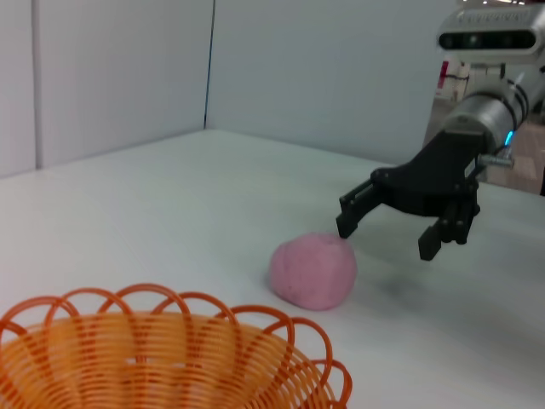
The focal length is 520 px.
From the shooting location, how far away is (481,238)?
0.590 metres

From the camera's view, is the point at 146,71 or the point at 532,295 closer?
the point at 532,295

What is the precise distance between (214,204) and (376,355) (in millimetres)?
294

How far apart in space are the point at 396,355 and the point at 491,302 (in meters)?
0.137

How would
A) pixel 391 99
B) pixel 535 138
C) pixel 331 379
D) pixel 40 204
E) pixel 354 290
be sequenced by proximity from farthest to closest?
pixel 535 138, pixel 391 99, pixel 40 204, pixel 354 290, pixel 331 379

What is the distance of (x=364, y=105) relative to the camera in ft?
2.928

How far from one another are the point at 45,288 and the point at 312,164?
505mm

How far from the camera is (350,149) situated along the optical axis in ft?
3.028

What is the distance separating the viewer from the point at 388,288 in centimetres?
44.6

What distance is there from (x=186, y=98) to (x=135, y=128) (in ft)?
0.457

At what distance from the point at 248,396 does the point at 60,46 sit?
50.7cm

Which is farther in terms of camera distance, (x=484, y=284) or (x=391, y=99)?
(x=391, y=99)

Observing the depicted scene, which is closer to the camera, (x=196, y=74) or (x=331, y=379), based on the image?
(x=331, y=379)

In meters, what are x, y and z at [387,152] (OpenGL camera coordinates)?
(0.211, 0.094, -0.906)

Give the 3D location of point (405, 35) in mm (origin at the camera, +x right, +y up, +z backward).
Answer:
(223, 276, -840)

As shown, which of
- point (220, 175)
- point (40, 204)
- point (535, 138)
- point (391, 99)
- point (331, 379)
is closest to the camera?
point (331, 379)

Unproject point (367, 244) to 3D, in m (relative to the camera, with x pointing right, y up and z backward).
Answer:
(0.103, -0.039, -0.533)

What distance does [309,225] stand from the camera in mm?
564

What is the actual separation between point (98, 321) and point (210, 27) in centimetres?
73.4

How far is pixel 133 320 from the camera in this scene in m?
0.299

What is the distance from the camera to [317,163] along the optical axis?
822mm

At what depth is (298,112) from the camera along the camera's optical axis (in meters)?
0.931

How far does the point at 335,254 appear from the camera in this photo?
0.387m
